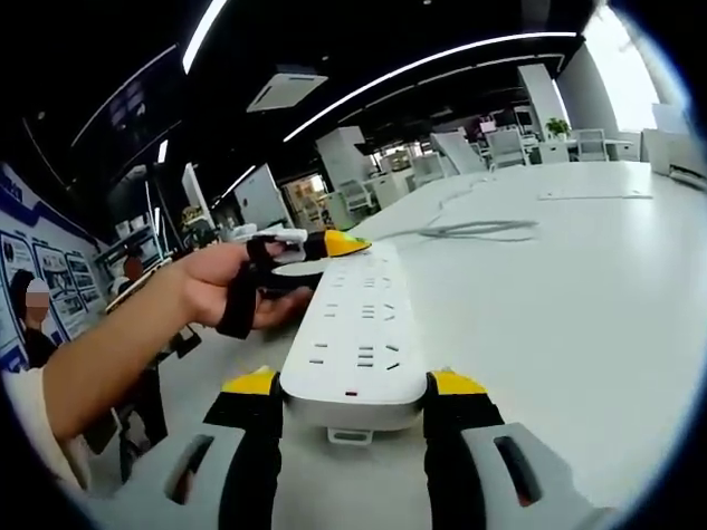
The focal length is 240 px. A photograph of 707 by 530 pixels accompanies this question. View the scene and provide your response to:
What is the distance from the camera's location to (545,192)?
35.9cm

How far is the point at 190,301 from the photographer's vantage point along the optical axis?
0.551 ft

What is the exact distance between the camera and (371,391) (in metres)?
0.09

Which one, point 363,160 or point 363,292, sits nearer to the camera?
point 363,292

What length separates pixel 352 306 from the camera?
0.15 m

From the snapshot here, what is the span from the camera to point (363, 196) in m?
3.94

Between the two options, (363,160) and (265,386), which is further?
(363,160)

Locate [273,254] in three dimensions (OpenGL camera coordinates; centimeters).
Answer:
(-8.2, 1.0, -23.0)

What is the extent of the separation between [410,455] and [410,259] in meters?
0.25

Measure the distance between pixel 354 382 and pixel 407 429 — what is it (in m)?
0.05

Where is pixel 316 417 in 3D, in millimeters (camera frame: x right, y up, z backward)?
(-16, -66, -86)

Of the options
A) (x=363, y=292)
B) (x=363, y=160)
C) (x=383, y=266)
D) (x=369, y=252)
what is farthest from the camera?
(x=363, y=160)

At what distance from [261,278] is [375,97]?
19.883 ft

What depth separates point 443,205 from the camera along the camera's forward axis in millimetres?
516

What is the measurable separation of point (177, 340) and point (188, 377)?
0.15 metres

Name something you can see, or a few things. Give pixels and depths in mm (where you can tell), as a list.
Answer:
- tabletop (466, 229): 326 mm
- flat white bar (594, 194)
- white power strip (360, 331): 125 mm
- white table (555, 287): 143 mm
- person (30, 320)

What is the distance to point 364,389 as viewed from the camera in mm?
87

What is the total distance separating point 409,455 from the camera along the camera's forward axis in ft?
0.28
